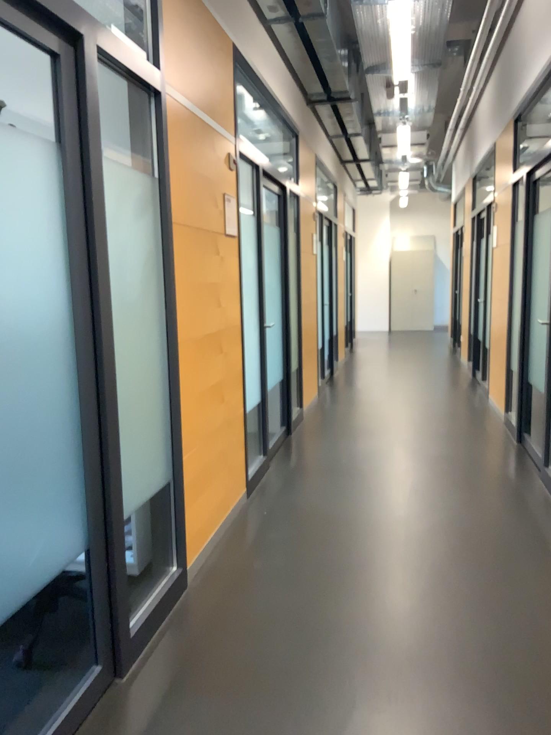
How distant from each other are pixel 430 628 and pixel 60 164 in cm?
208

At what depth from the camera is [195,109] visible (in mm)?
2816

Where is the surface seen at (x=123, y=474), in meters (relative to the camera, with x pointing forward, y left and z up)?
(2.31, 0.57, -0.41)

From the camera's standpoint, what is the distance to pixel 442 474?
13.6 ft

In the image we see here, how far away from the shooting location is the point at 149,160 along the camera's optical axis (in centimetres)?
245

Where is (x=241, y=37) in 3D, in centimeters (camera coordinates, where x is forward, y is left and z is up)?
(350, 20, 186)

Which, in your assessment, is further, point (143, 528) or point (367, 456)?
point (367, 456)

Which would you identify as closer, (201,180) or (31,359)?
(31,359)

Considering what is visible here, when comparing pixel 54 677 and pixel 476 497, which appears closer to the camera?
pixel 54 677

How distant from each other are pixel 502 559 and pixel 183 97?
2551mm

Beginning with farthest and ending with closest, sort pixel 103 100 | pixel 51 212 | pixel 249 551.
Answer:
pixel 249 551 → pixel 103 100 → pixel 51 212

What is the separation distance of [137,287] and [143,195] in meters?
0.37

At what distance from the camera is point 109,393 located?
1991 mm

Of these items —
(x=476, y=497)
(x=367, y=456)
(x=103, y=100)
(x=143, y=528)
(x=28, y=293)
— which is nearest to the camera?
(x=28, y=293)

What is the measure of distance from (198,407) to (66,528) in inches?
44.3

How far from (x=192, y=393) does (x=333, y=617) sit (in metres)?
1.13

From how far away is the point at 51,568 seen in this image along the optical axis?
176 cm

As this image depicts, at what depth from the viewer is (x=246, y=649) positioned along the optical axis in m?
2.25

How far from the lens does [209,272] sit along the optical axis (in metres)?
3.03

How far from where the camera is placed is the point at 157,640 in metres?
2.32

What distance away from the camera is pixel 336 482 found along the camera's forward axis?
4.03 metres

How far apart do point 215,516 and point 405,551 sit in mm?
977

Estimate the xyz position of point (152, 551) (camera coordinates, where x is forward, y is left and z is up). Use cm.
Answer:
(284, 57, -85)
